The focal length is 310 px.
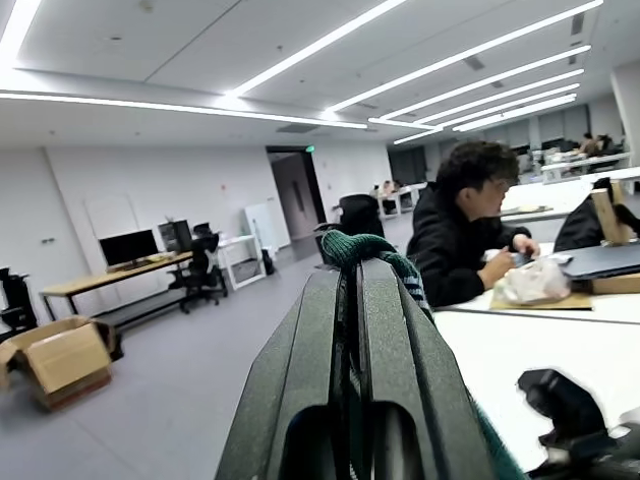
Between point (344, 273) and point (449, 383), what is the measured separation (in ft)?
0.141

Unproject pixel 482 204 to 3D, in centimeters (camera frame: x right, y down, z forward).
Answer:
(50.1, -10.7, 94.5)

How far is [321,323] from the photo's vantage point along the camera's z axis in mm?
67

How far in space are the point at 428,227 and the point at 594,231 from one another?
549 millimetres

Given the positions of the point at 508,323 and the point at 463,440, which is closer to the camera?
the point at 463,440

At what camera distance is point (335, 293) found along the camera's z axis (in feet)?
0.252

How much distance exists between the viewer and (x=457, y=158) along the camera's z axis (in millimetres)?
951

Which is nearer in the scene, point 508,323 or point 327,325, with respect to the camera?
point 327,325

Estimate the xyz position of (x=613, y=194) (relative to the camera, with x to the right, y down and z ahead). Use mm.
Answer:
(884, -136, 914)

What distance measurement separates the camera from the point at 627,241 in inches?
35.09

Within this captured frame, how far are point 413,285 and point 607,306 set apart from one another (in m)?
0.876

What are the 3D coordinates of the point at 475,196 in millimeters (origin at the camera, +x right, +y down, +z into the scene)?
(476, -131, 941)

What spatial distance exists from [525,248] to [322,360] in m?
1.114

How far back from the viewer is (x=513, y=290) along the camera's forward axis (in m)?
0.810

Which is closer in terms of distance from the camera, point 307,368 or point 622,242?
point 307,368

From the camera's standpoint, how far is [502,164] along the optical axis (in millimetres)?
914

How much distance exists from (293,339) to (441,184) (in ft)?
3.386

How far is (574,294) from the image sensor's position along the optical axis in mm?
775

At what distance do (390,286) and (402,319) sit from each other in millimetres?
12

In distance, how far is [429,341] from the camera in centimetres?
6.1

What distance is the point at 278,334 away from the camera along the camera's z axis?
0.217ft
